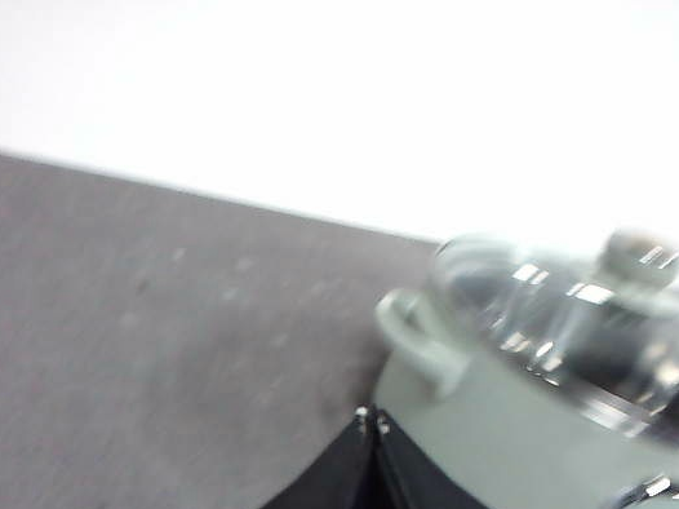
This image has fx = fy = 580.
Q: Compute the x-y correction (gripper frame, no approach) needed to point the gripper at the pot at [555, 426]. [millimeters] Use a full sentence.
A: To line the gripper up with the pot at [555, 426] in its own frame, it should move 90 mm to the right and 82 mm down.
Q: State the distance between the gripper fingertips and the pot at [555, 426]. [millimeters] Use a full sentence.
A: Right now, the pot at [555, 426] is 181 mm from the gripper tips.
